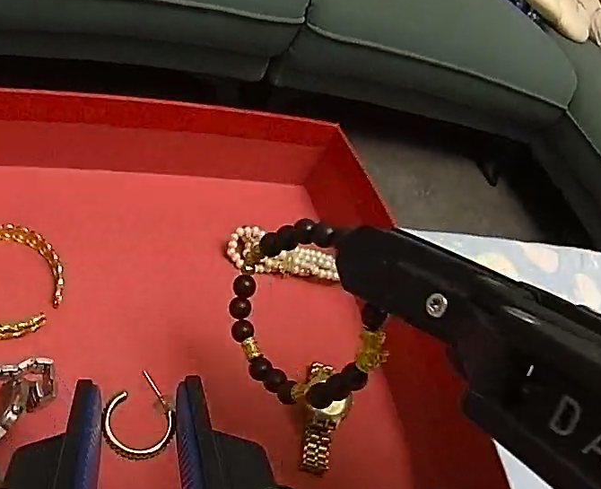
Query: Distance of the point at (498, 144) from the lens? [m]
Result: 1.396 metres
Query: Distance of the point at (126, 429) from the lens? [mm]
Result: 199 millimetres
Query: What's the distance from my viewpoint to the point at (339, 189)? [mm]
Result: 316 millimetres
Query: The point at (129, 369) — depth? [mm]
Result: 217 millimetres
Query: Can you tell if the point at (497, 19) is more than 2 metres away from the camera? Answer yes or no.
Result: no
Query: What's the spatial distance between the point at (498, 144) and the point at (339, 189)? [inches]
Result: 47.9 inches
